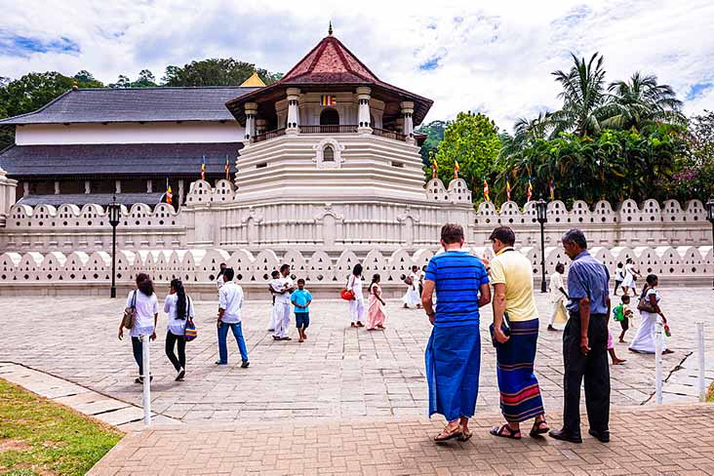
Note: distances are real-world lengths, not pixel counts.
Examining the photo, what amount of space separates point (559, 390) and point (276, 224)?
20012 millimetres

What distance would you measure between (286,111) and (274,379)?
24791mm

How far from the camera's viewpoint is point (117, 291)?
68.1 feet

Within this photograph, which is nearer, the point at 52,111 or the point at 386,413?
the point at 386,413

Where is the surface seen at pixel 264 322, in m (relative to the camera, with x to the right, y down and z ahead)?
(-2.39, 2.18, 13.34)

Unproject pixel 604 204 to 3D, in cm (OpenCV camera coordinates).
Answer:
(1392, -189, 2900)

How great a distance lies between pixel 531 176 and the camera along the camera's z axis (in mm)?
32125

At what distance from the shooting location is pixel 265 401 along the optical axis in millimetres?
6422

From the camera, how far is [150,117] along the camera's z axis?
4131cm

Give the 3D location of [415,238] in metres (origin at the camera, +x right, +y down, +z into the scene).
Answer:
(3.01, 0.03, 26.69)

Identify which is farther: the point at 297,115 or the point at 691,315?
the point at 297,115

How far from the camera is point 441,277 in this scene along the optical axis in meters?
4.75

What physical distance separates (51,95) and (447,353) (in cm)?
6602

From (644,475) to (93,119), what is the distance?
45396 mm

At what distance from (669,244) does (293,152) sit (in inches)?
831

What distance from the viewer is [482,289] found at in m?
4.78

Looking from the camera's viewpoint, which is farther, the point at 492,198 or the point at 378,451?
the point at 492,198

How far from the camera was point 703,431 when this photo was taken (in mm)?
4906

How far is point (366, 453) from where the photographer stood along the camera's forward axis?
4500 mm

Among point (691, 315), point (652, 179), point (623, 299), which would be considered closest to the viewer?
point (623, 299)

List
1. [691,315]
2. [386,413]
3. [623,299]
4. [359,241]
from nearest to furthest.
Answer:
[386,413] < [623,299] < [691,315] < [359,241]

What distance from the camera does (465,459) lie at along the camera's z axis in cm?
433

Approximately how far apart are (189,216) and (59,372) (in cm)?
2076
